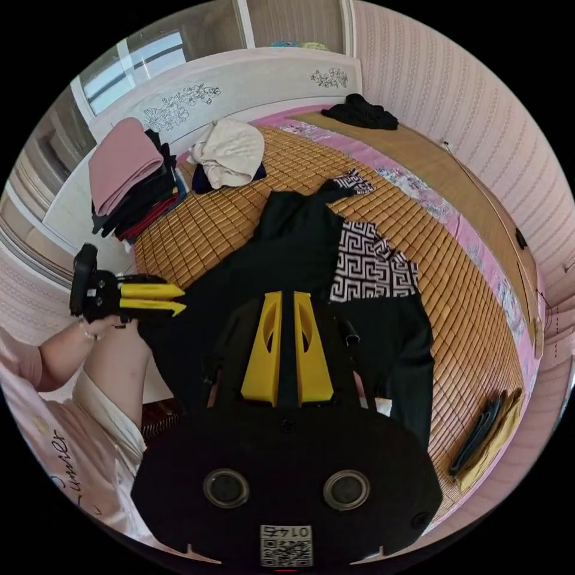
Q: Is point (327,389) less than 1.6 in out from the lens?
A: no
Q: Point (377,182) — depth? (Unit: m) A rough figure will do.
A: 0.44 m
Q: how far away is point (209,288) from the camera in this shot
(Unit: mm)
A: 340 mm
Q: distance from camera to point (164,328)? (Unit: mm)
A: 317 mm
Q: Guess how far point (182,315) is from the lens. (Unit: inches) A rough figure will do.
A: 13 in
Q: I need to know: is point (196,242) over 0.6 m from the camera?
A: no
